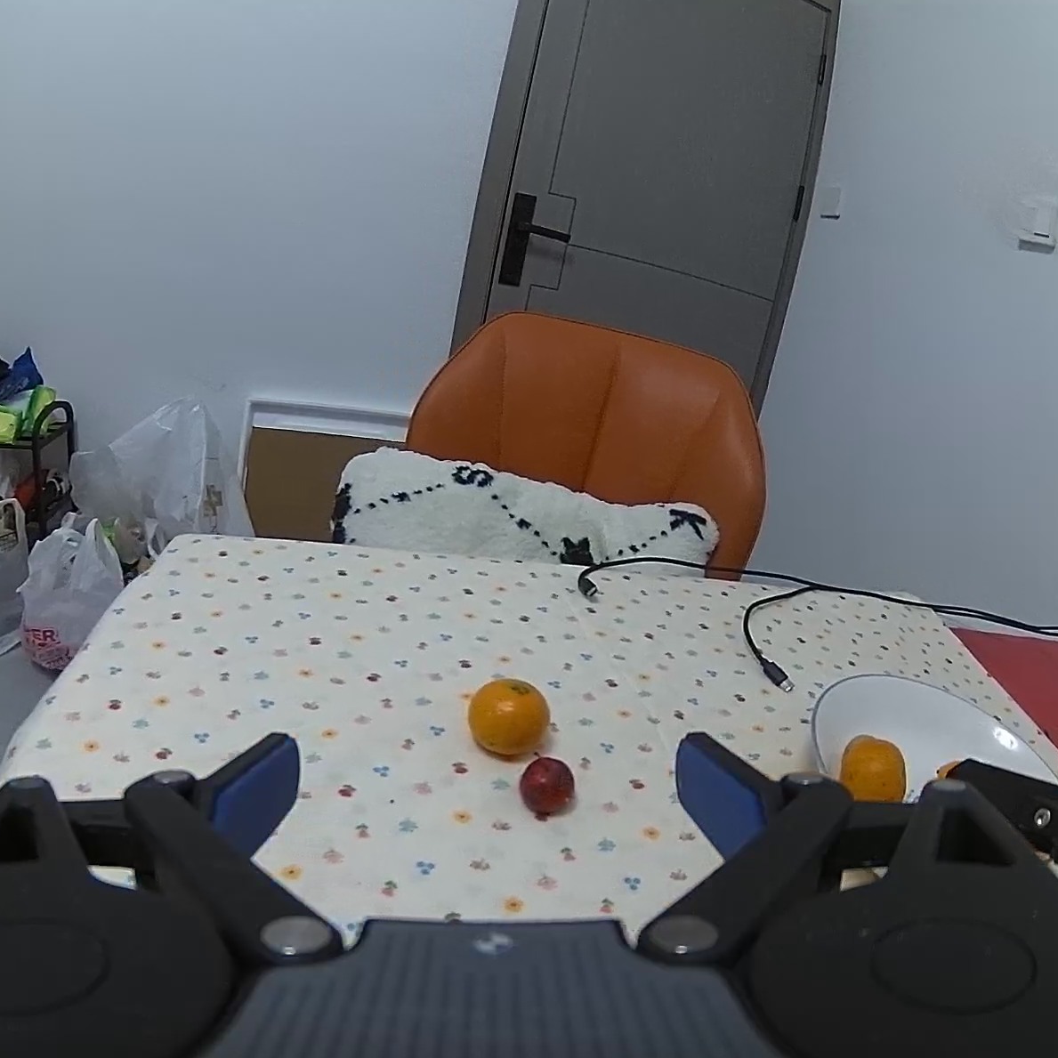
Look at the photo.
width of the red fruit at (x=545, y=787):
2.5 cm
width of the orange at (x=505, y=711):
3.9 cm
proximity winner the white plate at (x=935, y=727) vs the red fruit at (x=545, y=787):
the red fruit
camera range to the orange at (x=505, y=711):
30.6 cm
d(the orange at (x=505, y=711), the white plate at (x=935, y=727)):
29.1 cm
